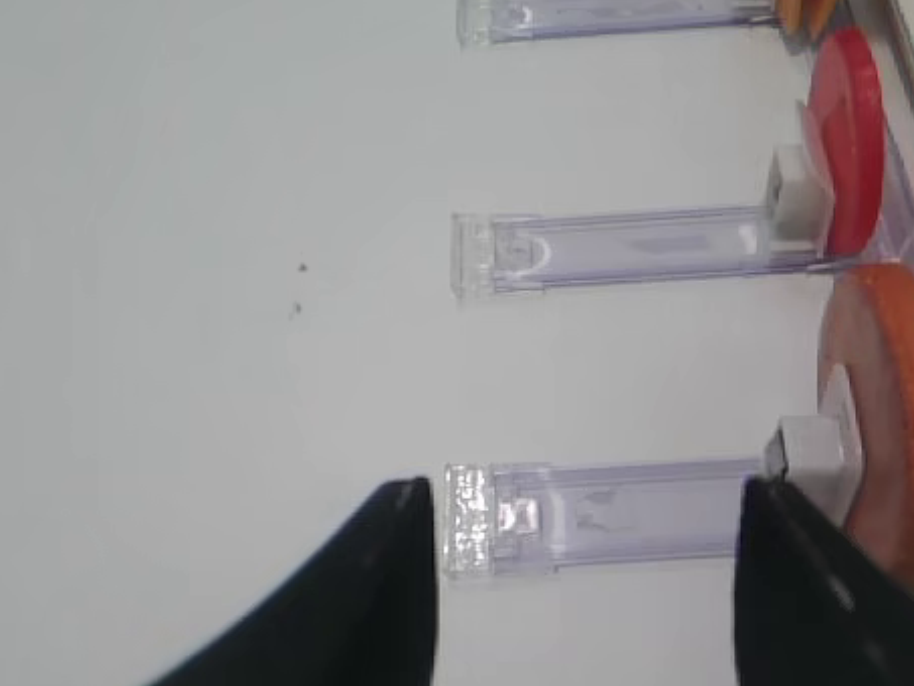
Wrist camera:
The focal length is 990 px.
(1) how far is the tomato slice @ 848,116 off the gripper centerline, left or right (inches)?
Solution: Roughly 3.7 inches right.
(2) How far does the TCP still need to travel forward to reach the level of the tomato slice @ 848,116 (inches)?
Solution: That'd be 9.3 inches.
